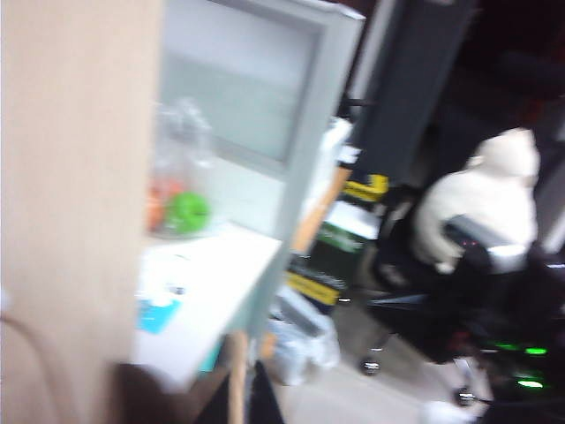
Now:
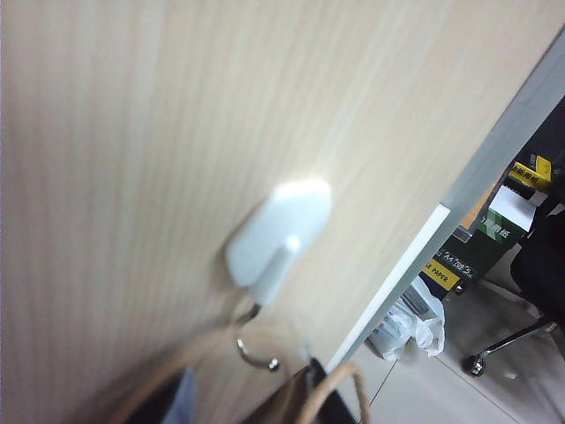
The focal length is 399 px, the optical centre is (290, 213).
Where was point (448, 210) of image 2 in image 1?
[280, 241]
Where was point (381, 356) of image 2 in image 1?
[286, 383]
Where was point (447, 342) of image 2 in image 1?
[342, 351]
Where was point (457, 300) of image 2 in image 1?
[344, 311]
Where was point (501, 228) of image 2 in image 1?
[353, 241]
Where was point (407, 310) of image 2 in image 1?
[299, 333]
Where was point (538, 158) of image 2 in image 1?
[376, 176]
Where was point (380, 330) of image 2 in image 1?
[277, 360]
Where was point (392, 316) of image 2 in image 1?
[285, 343]
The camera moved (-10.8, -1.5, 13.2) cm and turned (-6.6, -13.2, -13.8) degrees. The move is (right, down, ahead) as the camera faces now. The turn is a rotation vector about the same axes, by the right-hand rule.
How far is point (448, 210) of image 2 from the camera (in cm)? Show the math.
In image 1: (280, 241)
Lens distortion: small
Without the rotation = (280, 241) rotated by (6.6, 13.2, 13.8) degrees = (371, 203)
Shift in x = 371 - 448 = -77 px
Pixels from centre = 371 - 290 = 81 px
Depth = (focal length × move right - pixels from centre × move ahead) / shift = (399 × (-10.8) - 81 × 13.2) / (-77) = (-4309.2 - 1069.2) / (-77) = -5378.4 / (-77) = 69.8 cm
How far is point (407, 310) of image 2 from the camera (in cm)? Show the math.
In image 1: (299, 333)
Lens distortion: small
Without the rotation = (299, 333) rotated by (6.6, 13.2, 13.8) degrees = (367, 297)
Shift in x = 367 - 407 = -40 px
Pixels from centre = 367 - 290 = 77 px
Depth = (focal length × move right - pixels from centre × move ahead) / shift = (399 × (-10.8) - 77 × 13.2) / (-40) = (-4309.2 - 1016.4) / (-40) = -5325.6 / (-40) = 133.1 cm
